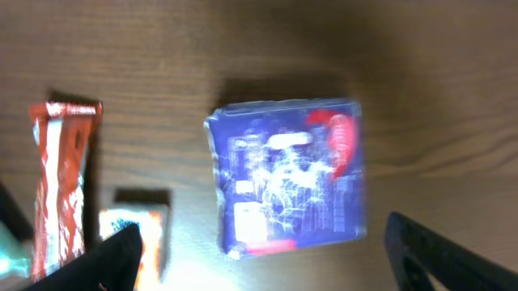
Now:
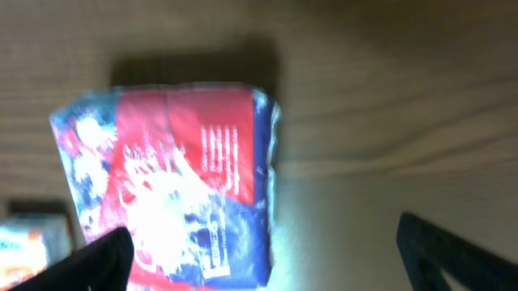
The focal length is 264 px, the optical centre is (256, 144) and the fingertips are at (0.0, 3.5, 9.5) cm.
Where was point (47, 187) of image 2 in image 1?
[154, 178]
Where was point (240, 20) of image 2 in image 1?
[312, 61]
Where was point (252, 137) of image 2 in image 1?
[353, 135]
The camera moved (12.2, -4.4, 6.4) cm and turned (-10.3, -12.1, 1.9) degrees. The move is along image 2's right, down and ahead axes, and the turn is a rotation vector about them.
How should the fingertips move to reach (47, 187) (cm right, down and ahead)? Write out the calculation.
Same point in image 1: (154, 178)
Lens distortion: small
Corrected for the turn = (154, 178) rotated by (10.3, 12.1, -1.9) degrees = (215, 132)
Shift in x = 215 - 47 = 168 px
Pixels from centre = 215 - 256 = -41 px
Depth = (focal length × move right - pixels from centre × move ahead) / shift = (264 × 12.2 - (-41) × 6.4) / 168 = (3220.8 - (-262.4)) / 168 = 3483.2 / 168 = 20.7 cm
Right of the camera ≈ -16.7 cm
Down from the camera ≈ 3.5 cm
From the fingertips = (right, down, depth) - fingertips = (-16.7, 3.5, 20.7) - (0.0, 3.5, 9.5) = (-16.7, 0.0, 11.2) cm
If I closed now, would that point be between the fingertips? no
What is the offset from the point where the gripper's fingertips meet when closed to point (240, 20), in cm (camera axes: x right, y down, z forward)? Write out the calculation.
Same point in image 1: (312, 61)
Lens distortion: small
Corrected for the turn = (312, 61) rotated by (10.3, 12.1, -1.9) degrees = (377, -7)
Shift in x = 377 - 240 = 137 px
Pixels from centre = 377 - 256 = 121 px
Depth = (focal length × move right - pixels from centre × move ahead) / shift = (264 × 12.2 - 121 × 6.4) / 137 = (3220.8 - 774.4) / 137 = 2446.4 / 137 = 17.9 cm
Right of the camera = (x - centre x) × depth / focal length = (240 - 256) × 17.9 / 264 = -1.1 cm
Down from the camera = (y - centre y) × depth / focal length = (20 - 144) × 17.9 / 264 = -8.4 cm
From the fingertips = (right, down, depth) - fingertips = (-1.1, -8.4, 17.9) - (0.0, 3.5, 9.5) = (-1.1, -11.9, 8.4) cm
If I closed now, would that point be between the fingertips? no
